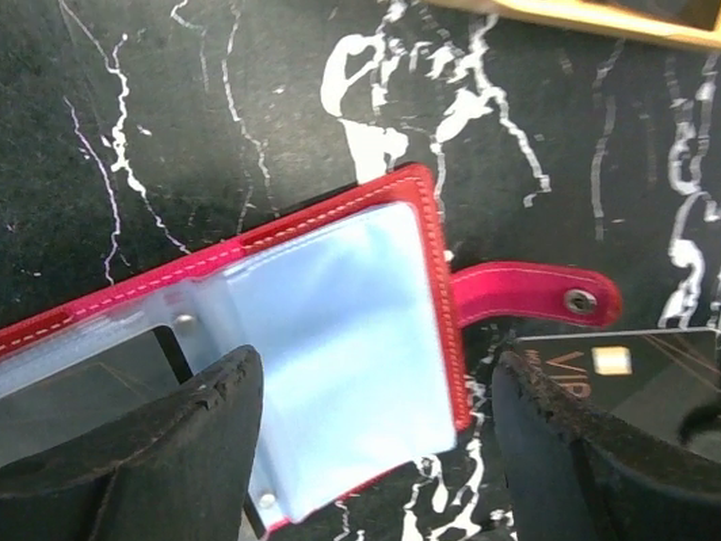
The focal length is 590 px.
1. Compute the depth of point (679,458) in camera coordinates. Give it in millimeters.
76
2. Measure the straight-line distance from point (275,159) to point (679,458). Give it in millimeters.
112
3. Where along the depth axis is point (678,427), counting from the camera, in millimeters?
169
